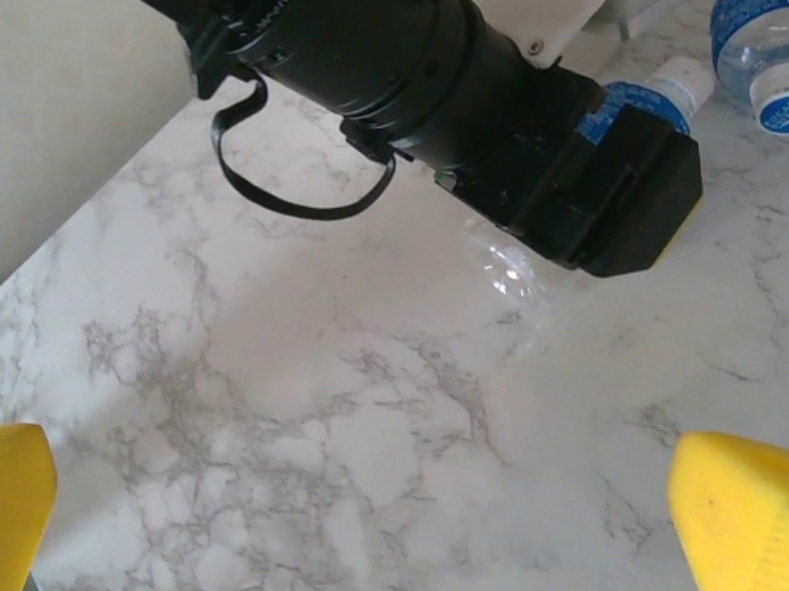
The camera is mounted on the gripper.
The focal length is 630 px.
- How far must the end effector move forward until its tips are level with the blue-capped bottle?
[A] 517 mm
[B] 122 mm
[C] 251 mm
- C
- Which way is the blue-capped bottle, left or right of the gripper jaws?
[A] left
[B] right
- B
